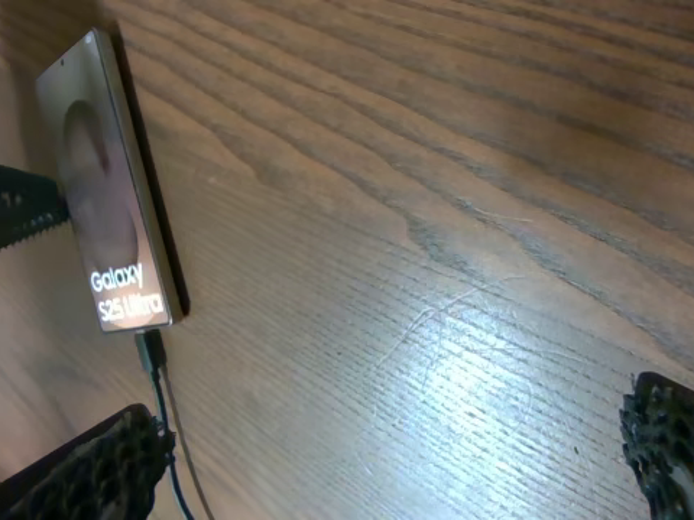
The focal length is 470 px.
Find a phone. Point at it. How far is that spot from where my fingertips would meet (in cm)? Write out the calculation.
Where the fingertips would meet: at (374, 429), depth: about 9.5 cm
Phone: at (80, 85), depth: about 25.3 cm
Ahead = object depth - fingertip depth = 25.3 - 9.5 = 15.8 cm
Right of the fingertips: about -16.1 cm
Down from the fingertips: about -12.8 cm
Total distance = sqrt(ahead^2 + right^2 + down^2) = sqrt(15.8^2 + (-16.1)^2 + (-12.8)^2) = 25.9 cm
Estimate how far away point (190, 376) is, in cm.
26.4
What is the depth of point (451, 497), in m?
0.193
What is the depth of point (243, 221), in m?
0.223
